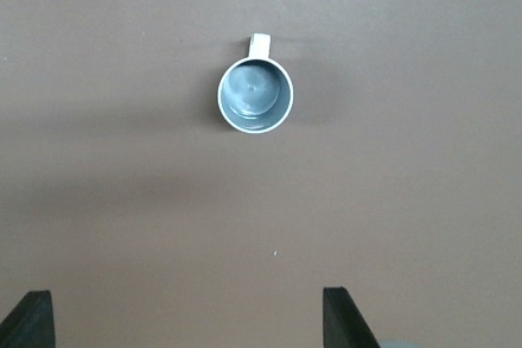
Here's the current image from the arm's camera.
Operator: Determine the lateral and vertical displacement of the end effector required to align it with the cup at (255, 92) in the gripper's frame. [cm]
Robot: right 6.0 cm; up 5.7 cm
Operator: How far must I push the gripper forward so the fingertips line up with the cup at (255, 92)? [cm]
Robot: approx. 43.0 cm
